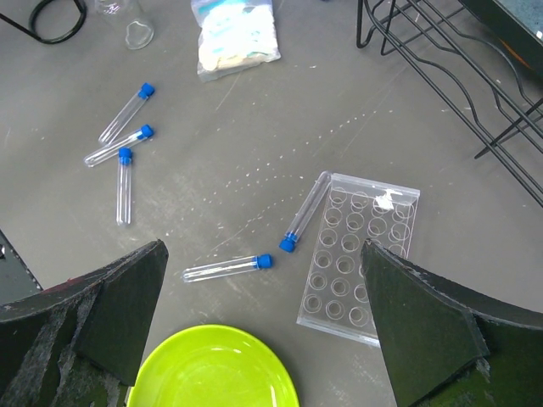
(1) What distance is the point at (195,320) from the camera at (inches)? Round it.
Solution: Approximately 12 in.
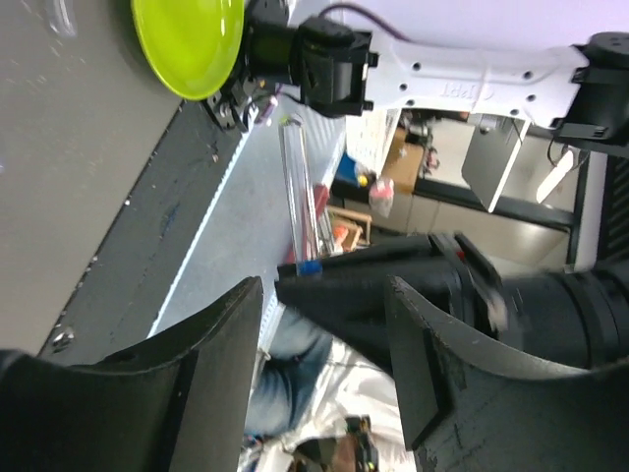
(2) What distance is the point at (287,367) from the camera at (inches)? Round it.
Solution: Approximately 41 in.
